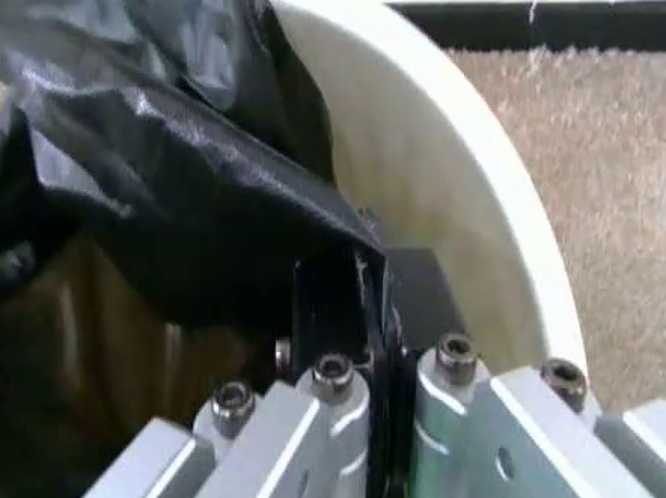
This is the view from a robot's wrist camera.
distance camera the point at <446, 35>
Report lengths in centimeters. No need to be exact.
around 59 centimeters
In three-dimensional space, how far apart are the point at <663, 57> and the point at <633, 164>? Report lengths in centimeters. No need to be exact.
around 11 centimeters
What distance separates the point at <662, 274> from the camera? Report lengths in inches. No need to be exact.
around 19 inches
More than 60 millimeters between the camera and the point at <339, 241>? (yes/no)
yes
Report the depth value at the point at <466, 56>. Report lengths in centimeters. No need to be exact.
around 60 centimeters
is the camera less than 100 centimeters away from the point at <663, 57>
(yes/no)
yes
